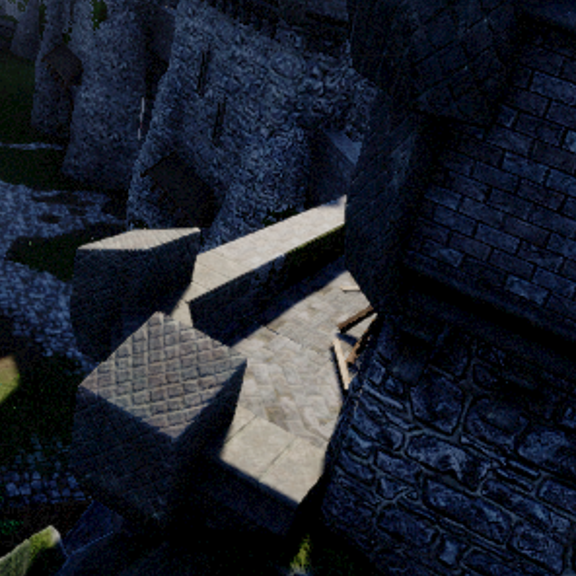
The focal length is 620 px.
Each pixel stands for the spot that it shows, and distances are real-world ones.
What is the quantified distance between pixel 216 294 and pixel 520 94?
756 cm

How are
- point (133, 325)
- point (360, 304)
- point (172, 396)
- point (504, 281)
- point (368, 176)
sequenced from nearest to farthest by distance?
point (504, 281) → point (368, 176) → point (172, 396) → point (133, 325) → point (360, 304)

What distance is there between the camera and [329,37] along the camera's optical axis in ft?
72.7

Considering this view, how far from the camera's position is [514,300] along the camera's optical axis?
191 inches

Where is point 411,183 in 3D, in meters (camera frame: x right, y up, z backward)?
(1.00, 0.83, -4.89)

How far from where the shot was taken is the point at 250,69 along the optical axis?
937 inches

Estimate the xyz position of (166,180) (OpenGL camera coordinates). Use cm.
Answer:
(-516, 480, -2907)

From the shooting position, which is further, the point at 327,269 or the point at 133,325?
the point at 327,269

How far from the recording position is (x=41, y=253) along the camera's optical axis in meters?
32.2

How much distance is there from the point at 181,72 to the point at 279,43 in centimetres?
826

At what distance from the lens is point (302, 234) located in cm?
1410

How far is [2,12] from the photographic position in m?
65.4

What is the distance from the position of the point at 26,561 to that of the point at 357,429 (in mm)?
6430

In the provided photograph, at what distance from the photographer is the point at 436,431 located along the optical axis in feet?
20.2

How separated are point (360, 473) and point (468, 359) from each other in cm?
195

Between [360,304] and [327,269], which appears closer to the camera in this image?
[360,304]

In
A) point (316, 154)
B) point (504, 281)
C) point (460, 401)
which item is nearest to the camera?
point (504, 281)

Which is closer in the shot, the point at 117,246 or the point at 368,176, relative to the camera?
the point at 368,176

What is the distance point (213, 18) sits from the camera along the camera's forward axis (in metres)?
26.1

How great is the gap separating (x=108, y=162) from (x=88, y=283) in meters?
32.1

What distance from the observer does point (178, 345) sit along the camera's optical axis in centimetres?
777

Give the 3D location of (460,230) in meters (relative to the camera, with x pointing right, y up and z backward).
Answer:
(1.41, 0.47, -4.90)

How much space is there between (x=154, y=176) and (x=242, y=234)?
24.8ft
